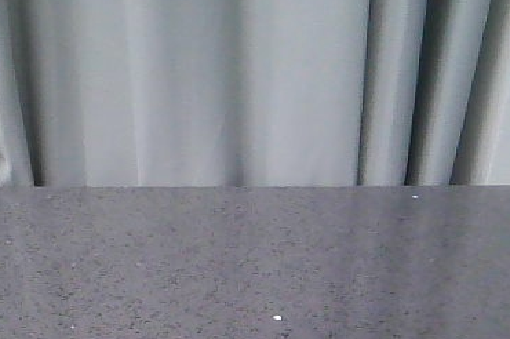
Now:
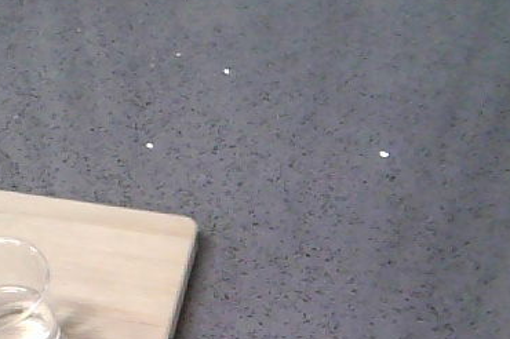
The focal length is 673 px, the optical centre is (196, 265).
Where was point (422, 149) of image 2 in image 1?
[309, 311]
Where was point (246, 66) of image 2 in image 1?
[155, 259]
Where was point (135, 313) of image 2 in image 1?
out of view
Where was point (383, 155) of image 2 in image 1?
[277, 318]
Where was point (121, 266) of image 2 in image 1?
out of view
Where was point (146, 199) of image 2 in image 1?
out of view
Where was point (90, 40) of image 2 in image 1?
[17, 249]
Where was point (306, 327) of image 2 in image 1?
out of view
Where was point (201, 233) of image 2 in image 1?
out of view
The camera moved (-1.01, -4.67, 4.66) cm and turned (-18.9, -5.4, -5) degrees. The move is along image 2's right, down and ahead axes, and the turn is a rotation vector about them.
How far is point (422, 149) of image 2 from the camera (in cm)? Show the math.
Match in image 1: (309, 311)
Lens distortion: small
Corrected for the turn = (309, 311) rotated by (18.9, 5.4, 5) degrees = (386, 97)
Shift in y = 97 - 149 = -52 px
Pixels from centre = 97 - 265 = -168 px
Depth = (focal length × move down - pixels from centre × move ahead) / shift = (673 × (-4.67) - (-168) × 4.66) / (-52) = (-3142.91 - (-782.88)) / (-52) = -2360.03 / (-52) = 45.4 cm
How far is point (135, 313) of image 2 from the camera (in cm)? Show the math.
Match in image 1: out of view, so can't triangulate
Depth ≈ 33.7 cm
